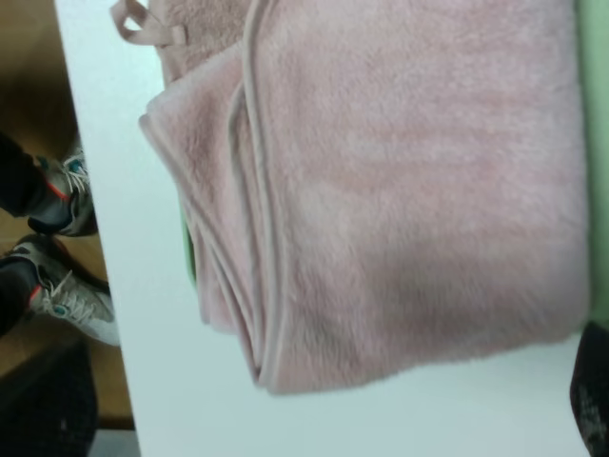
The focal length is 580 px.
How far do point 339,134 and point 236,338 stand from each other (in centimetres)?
15.2

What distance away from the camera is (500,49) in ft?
0.704

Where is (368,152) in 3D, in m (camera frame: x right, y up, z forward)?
(0.026, 0.029, 0.231)

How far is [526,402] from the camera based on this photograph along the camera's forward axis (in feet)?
0.999

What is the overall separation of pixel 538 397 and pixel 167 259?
8.34 inches

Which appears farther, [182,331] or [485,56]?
[182,331]

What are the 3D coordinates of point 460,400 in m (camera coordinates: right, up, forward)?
(0.084, -0.093, 0.312)

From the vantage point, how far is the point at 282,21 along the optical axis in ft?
0.761

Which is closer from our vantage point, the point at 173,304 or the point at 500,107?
the point at 500,107

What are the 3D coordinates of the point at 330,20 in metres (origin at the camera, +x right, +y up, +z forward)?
(0.011, 0.081, 0.227)

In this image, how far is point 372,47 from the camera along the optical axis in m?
0.223

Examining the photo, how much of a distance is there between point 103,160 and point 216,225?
0.106 metres

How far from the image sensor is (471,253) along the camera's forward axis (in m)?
0.230

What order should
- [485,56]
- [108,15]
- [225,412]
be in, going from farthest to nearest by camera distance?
[225,412] > [108,15] > [485,56]

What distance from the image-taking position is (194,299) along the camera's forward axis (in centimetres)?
33.1

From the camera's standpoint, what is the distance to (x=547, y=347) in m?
0.296

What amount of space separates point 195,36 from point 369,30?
0.089m

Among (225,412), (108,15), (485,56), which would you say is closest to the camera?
(485,56)

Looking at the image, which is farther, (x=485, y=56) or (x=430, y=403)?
(x=430, y=403)

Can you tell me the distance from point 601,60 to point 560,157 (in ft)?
0.185

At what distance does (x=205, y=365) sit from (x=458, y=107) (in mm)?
209

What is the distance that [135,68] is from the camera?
30.5 centimetres

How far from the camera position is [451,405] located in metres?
0.314
